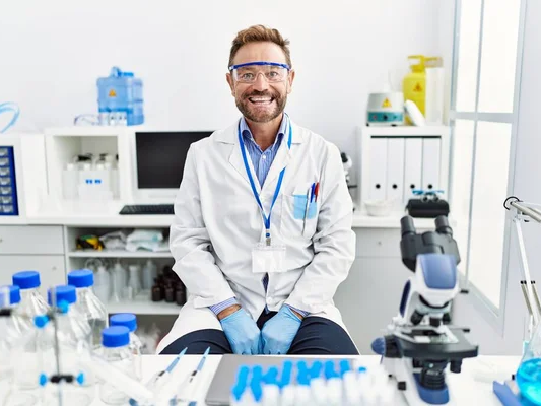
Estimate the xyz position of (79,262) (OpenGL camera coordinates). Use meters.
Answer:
(-0.99, -0.31, -2.73)

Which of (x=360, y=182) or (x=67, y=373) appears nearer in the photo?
(x=67, y=373)

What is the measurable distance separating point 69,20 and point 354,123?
5.61 ft

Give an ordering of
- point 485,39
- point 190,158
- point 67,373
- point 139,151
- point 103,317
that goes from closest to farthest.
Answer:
point 67,373 < point 103,317 < point 190,158 < point 485,39 < point 139,151

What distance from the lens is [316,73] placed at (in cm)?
296

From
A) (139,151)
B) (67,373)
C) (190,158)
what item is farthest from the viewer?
(139,151)

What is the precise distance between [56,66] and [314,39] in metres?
1.47

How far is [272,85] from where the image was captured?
5.77 ft

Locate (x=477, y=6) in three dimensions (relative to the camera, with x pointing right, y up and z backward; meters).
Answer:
(0.97, 0.92, -2.46)

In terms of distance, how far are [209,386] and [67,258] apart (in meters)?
1.79

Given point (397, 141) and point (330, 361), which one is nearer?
point (330, 361)

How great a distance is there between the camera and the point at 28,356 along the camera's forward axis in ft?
3.29

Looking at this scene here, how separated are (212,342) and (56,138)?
5.72ft

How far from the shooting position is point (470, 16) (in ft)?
8.46

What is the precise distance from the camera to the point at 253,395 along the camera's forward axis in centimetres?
90

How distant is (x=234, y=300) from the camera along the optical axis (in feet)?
5.59

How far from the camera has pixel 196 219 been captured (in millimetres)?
1856

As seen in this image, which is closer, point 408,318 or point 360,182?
point 408,318

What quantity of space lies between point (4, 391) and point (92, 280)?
9.9 inches

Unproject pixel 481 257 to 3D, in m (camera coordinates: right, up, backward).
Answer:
(0.98, -0.25, -2.43)

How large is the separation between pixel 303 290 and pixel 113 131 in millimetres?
1519

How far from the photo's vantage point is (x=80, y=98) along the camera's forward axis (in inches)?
119

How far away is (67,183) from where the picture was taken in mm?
2857
